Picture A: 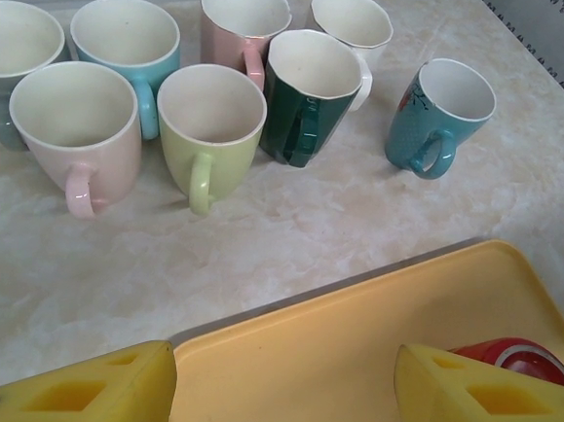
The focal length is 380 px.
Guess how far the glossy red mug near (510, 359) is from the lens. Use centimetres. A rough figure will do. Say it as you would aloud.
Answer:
twenty-six centimetres
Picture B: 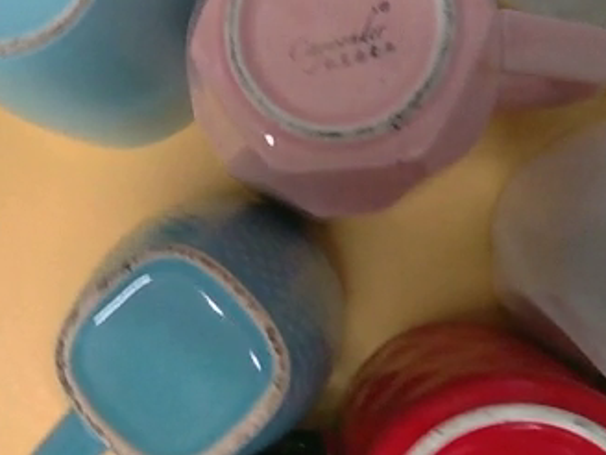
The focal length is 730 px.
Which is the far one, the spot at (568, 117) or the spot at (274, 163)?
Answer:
the spot at (568, 117)
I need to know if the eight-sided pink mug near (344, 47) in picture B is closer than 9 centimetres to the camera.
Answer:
no
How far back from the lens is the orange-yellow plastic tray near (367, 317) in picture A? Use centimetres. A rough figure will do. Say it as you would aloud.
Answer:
thirty-four centimetres
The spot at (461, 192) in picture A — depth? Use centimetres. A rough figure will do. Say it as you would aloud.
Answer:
forty-four centimetres
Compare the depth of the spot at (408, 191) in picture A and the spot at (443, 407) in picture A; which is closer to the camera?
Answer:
the spot at (443, 407) in picture A
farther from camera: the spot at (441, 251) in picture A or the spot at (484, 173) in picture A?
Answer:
the spot at (484, 173) in picture A
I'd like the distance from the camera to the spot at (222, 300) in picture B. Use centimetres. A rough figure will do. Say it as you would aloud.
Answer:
sixteen centimetres
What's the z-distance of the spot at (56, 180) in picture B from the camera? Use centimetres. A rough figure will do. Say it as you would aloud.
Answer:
twenty-seven centimetres
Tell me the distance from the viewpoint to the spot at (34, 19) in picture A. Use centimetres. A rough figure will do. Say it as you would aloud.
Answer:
thirty centimetres
